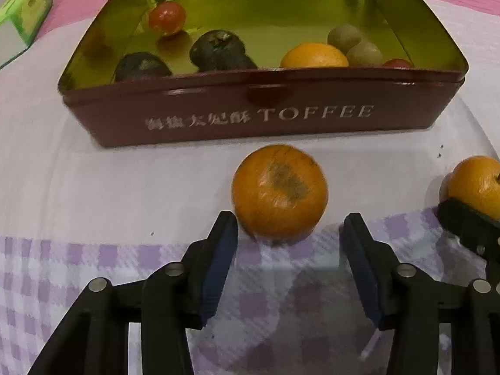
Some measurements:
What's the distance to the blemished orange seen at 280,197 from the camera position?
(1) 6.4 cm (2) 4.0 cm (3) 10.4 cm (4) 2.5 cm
(3)
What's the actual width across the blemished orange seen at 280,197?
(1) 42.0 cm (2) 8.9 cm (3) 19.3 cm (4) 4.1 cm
(4)
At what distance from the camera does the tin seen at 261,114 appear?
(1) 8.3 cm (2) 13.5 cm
(2)
